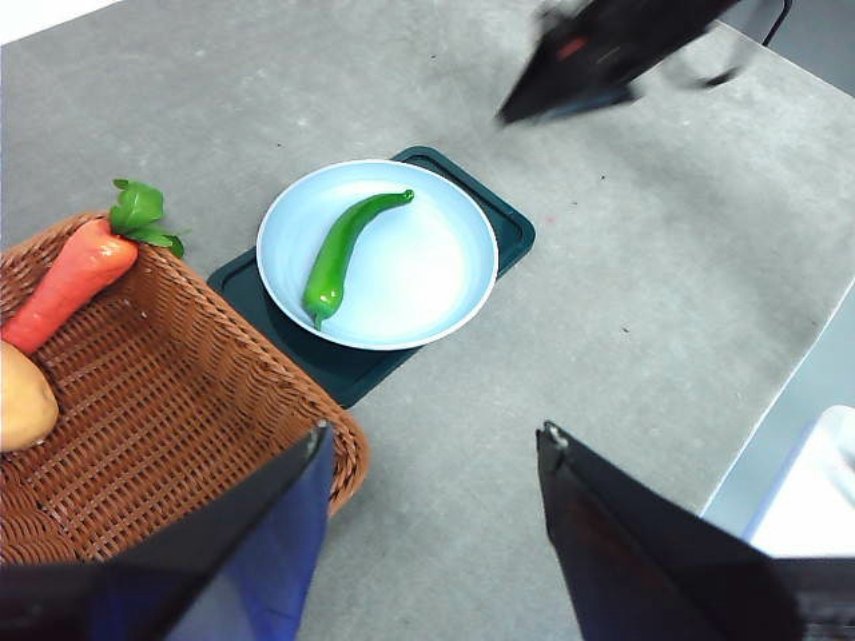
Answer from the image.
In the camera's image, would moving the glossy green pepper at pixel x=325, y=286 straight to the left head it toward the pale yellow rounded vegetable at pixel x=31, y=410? yes
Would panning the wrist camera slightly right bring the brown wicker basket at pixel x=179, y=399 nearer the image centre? no
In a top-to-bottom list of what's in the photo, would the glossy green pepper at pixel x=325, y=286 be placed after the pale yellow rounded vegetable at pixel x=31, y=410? no
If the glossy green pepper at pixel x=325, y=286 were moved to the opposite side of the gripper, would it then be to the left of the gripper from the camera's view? no
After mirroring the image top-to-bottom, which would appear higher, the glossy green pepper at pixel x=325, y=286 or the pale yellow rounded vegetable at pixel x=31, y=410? the pale yellow rounded vegetable
